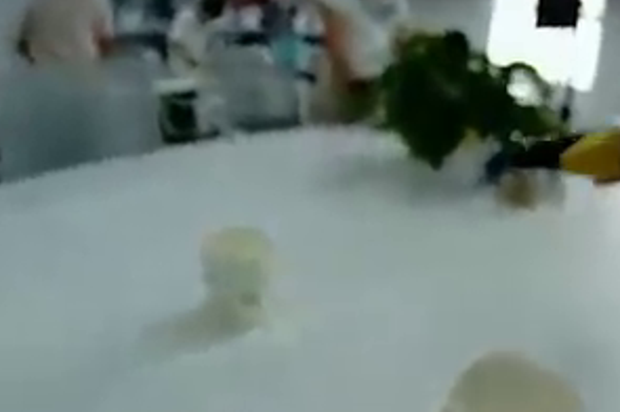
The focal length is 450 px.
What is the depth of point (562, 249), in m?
0.67
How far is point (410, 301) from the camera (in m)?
0.50
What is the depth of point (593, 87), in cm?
476.7
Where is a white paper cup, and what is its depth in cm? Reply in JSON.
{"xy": [236, 253], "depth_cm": 39.0}
